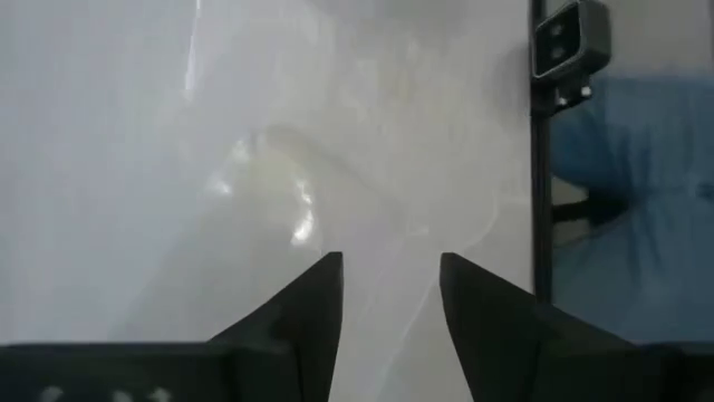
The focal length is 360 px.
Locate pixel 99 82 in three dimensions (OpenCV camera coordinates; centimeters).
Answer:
(-15.2, -7.1, 20.8)

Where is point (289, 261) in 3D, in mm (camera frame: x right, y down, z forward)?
(-44, 35, 223)

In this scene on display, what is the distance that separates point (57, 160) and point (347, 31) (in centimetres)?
19.3

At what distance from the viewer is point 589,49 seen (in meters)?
0.237

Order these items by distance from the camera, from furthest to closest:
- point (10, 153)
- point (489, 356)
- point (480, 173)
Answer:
point (480, 173) → point (10, 153) → point (489, 356)

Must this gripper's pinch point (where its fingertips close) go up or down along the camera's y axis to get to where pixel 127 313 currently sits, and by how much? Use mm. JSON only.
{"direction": "down", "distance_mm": 41}

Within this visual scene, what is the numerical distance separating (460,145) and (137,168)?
210 millimetres

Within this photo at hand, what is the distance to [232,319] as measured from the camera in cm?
21.1

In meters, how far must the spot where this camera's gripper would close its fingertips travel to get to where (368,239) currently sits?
0.128

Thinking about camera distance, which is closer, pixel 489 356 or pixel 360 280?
pixel 489 356

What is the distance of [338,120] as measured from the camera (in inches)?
9.53

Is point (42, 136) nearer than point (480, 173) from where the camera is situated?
Yes

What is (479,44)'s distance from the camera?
0.910 feet

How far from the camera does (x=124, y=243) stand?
20.2 cm

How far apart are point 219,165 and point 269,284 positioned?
0.078 meters

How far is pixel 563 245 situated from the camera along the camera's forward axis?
0.916 ft

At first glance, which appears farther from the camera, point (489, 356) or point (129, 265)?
point (129, 265)

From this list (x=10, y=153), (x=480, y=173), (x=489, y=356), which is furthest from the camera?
(x=480, y=173)

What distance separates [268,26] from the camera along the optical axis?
238mm

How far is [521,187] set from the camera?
272mm

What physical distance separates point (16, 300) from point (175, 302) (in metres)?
0.076

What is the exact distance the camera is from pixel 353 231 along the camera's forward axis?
0.773ft

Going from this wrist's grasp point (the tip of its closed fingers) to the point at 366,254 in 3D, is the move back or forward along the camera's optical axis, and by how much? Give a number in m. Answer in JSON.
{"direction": "forward", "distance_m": 0.126}

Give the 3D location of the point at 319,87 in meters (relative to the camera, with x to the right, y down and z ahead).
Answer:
(-0.027, -0.078, 0.241)

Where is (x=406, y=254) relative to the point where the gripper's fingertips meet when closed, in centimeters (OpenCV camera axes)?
(2.1, 1.4, 13.3)

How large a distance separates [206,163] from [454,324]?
179 mm

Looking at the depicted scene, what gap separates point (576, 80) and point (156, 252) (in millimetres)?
300
